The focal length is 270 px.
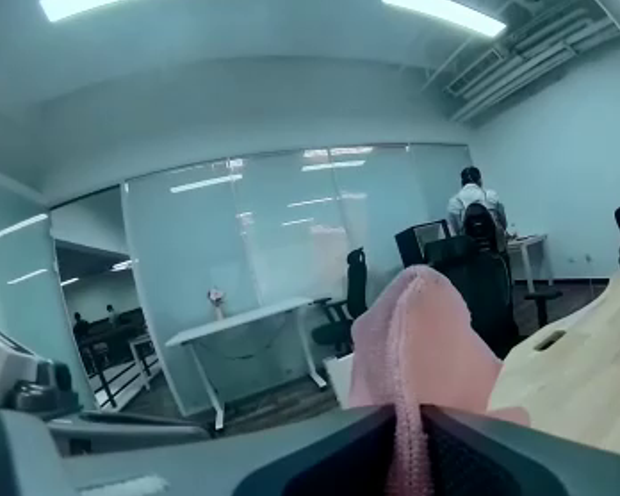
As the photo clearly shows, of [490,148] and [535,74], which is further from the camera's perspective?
[490,148]

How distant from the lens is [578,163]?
1.916 m

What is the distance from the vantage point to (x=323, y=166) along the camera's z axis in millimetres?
3069

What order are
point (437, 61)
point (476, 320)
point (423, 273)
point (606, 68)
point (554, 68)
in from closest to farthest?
point (423, 273), point (476, 320), point (606, 68), point (554, 68), point (437, 61)

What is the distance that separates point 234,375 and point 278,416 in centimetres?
72.0

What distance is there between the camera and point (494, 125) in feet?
9.885

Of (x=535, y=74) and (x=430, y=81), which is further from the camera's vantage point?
(x=430, y=81)

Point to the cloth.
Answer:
[416, 329]

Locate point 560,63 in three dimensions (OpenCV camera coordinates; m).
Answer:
(2.371, -2.102, 1.704)

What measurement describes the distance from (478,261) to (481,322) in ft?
1.191

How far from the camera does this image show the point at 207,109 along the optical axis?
2.887 meters

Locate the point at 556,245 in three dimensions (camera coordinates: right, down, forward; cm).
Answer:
(294.2, -10.3, 233.5)

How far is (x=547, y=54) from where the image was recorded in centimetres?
168.9

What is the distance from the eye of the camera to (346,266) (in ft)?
9.681

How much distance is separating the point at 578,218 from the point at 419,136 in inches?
91.04

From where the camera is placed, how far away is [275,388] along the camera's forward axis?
253.9 centimetres

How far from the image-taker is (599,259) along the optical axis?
1790mm

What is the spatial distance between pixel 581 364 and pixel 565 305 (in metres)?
2.486
